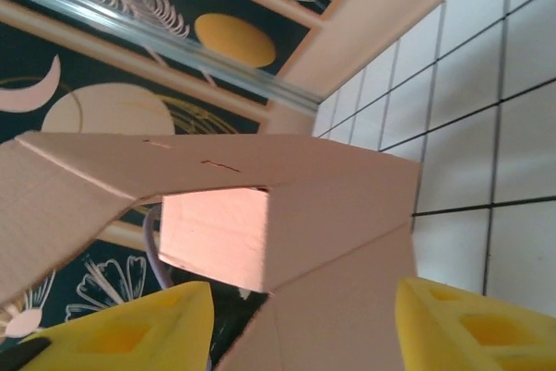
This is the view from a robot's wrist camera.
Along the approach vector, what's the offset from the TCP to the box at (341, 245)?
6.8 centimetres.
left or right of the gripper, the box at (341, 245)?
Should be right.
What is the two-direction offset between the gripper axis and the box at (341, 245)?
It's 2.0 centimetres right and 3.7 centimetres down.
